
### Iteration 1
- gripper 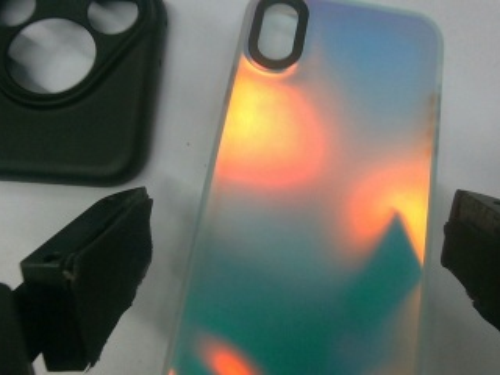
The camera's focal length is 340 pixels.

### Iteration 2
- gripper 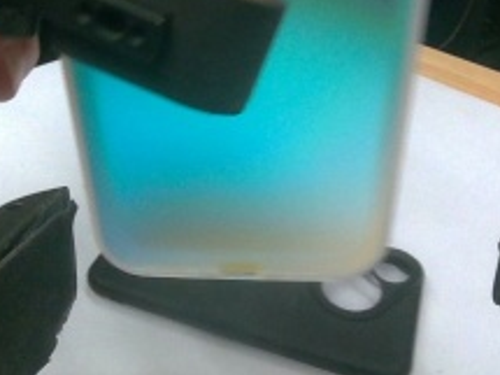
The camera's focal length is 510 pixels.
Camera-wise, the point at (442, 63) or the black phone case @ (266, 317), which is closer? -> Depth-wise, of the point at (442, 63) and the black phone case @ (266, 317), the nearer is the black phone case @ (266, 317).
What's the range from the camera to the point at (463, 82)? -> From where the picture was taken, the point at (463, 82) is about 0.477m away.
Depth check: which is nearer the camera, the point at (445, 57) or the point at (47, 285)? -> Checking the point at (445, 57) against the point at (47, 285), the one with less depth is the point at (47, 285).
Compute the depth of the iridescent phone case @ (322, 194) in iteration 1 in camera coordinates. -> From where the picture was taken, the iridescent phone case @ (322, 194) in iteration 1 is about 0.119m away.
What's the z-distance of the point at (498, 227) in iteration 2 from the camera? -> The point at (498, 227) in iteration 2 is at a depth of 0.300m.
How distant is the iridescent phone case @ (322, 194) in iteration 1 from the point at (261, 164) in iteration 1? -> The direct distance between the point at (261, 164) in iteration 1 and the iridescent phone case @ (322, 194) in iteration 1 works out to 0.024m.
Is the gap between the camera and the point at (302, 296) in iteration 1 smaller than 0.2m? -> yep
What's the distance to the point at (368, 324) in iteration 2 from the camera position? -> The photo places the point at (368, 324) in iteration 2 at a depth of 0.236m.
